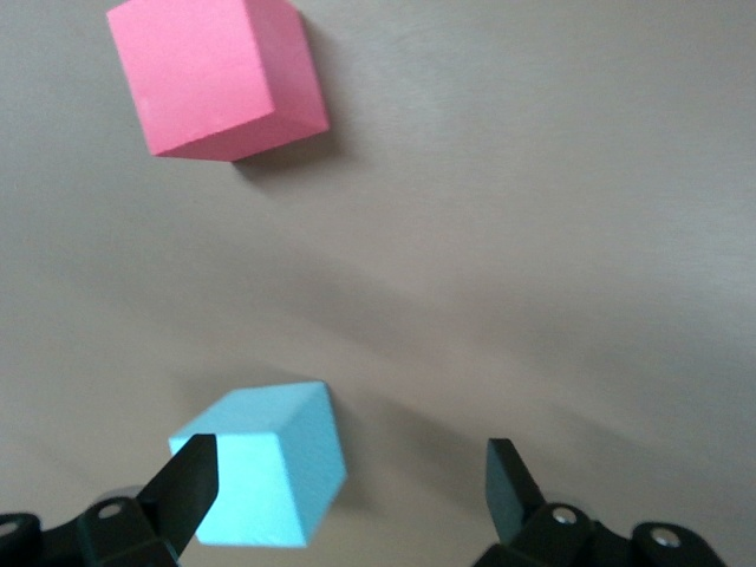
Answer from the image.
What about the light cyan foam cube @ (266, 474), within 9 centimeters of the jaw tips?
Yes
